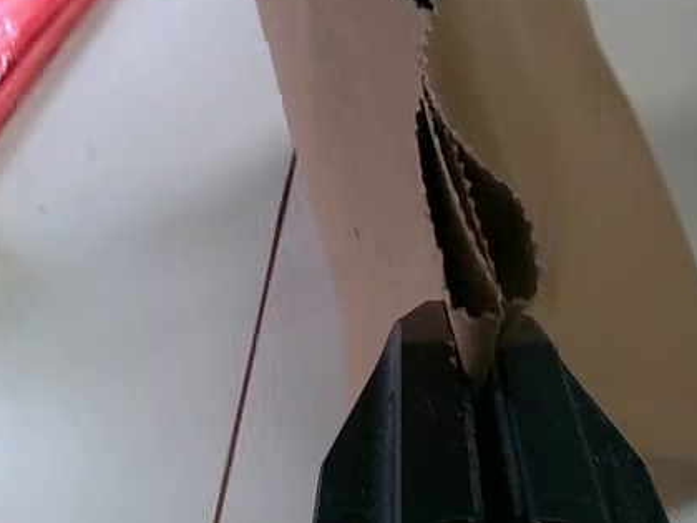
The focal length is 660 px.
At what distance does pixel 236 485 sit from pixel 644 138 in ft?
0.556

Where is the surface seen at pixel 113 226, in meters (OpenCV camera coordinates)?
(-0.102, -0.015, 0.292)

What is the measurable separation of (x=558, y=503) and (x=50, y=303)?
0.266 metres

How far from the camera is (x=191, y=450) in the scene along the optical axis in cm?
21.6

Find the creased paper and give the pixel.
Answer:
[357, 133]

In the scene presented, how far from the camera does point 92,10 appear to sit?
1.367 ft

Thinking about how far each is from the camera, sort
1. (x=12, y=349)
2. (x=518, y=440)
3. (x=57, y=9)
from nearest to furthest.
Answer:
1. (x=518, y=440)
2. (x=12, y=349)
3. (x=57, y=9)

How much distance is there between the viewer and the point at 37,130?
365 millimetres

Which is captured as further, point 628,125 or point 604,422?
point 628,125

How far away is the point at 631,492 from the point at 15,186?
0.348 m

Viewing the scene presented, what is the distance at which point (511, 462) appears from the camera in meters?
0.062

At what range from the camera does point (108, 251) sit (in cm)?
28.5

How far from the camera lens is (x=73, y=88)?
0.374 meters

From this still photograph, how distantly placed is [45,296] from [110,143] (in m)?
0.086

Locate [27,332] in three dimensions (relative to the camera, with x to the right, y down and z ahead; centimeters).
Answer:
(-13.3, 3.0, 27.8)

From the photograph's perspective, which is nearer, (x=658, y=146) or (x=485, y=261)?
(x=485, y=261)

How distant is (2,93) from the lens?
0.384 metres

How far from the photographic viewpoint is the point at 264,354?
8.78 inches
